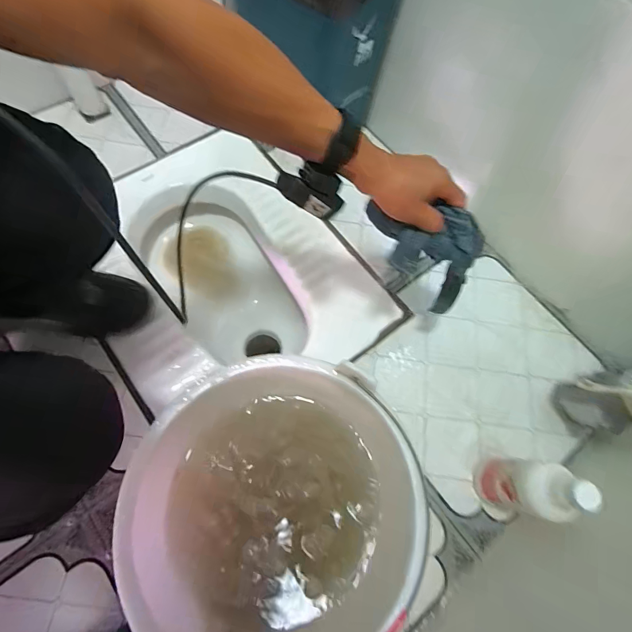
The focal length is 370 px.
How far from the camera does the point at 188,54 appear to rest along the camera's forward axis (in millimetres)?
261

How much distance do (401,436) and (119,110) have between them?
83.3 centimetres

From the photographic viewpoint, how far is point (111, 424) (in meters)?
0.307

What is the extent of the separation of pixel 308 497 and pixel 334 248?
437mm

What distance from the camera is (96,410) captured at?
30.7 centimetres

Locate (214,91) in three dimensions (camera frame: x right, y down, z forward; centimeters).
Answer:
(-7.6, -16.8, 27.9)

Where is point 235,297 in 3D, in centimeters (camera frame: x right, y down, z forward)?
(-16.8, -3.8, 77.8)

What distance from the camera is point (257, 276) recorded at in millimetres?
788

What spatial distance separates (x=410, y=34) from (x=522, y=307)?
1.628ft

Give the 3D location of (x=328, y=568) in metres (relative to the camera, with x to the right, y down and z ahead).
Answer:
(0.014, 0.278, 0.411)

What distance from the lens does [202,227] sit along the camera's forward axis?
81.2 cm

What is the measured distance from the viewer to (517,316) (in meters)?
0.670

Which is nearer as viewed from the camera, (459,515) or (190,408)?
(190,408)

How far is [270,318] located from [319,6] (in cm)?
50.6

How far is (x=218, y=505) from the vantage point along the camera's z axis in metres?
0.420

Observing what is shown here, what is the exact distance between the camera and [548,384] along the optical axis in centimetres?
62.4

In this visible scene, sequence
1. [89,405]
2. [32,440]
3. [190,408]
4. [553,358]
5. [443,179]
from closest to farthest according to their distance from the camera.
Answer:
[32,440]
[89,405]
[443,179]
[190,408]
[553,358]

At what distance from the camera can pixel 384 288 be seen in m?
0.680

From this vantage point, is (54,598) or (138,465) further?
(54,598)

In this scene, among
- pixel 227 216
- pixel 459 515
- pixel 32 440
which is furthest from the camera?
pixel 227 216

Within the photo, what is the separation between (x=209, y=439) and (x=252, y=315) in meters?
0.350

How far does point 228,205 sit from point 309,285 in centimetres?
25.9

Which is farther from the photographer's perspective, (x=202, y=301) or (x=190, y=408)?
(x=202, y=301)
